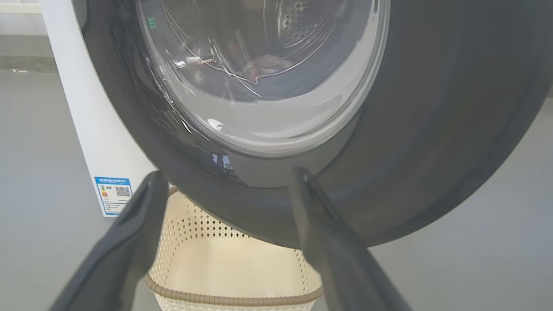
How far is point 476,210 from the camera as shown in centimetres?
78.2

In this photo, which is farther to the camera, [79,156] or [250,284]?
[79,156]

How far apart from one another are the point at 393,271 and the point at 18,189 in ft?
2.61

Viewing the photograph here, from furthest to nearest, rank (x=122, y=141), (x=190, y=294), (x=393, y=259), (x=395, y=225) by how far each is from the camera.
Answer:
(x=393, y=259)
(x=122, y=141)
(x=190, y=294)
(x=395, y=225)

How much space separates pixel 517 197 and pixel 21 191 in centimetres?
116.7

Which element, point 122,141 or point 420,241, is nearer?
point 122,141

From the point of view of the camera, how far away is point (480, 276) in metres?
0.64

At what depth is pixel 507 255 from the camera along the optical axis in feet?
2.25

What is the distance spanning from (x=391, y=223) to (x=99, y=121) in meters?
0.44

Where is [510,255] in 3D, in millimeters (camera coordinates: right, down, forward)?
(461, 197, 687)

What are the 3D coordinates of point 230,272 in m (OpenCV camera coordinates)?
(-0.083, 0.210, 0.583)

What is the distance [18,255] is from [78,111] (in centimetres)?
31.3

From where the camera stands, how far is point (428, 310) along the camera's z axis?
57.0 cm

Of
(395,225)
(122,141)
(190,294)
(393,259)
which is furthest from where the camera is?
(393,259)

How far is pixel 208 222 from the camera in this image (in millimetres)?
603

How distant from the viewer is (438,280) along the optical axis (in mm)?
621

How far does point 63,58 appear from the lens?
0.41 meters

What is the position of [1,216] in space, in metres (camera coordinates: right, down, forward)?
(-0.564, 0.132, 0.585)

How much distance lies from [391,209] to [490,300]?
48.7 cm

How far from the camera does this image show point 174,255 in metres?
0.57

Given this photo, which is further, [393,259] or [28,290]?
[393,259]

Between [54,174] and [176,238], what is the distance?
0.37 m

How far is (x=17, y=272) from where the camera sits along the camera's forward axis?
0.51m
